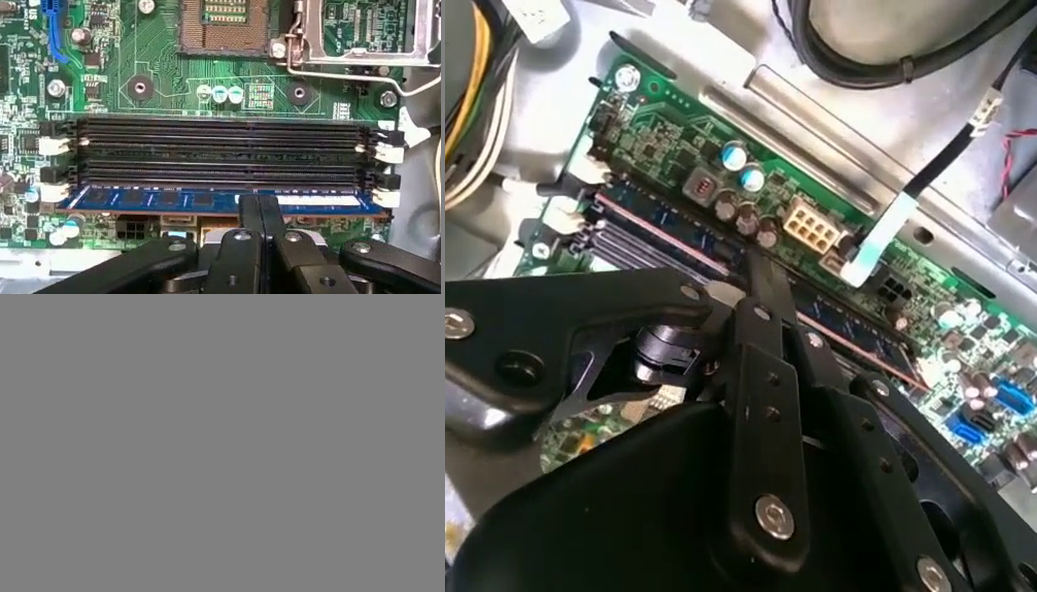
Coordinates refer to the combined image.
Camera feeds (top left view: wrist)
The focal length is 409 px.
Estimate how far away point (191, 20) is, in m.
0.187
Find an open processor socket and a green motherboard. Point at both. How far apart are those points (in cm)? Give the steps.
Open processor socket: at (222, 5), depth: about 18.8 cm
Green motherboard: at (158, 67), depth: about 19.0 cm
Gap across the image: about 4.1 cm
Depth gap = 19.0 - 18.8 = 0.2 cm
Straight-line distance = sqrt(gap across the image^2 + depth gap^2) = sqrt(4.1^2 + 0.2^2) = 4.1 cm
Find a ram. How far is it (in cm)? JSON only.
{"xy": [166, 200], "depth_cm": 17.2}
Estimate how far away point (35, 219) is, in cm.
19.6
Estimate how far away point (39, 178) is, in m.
0.193
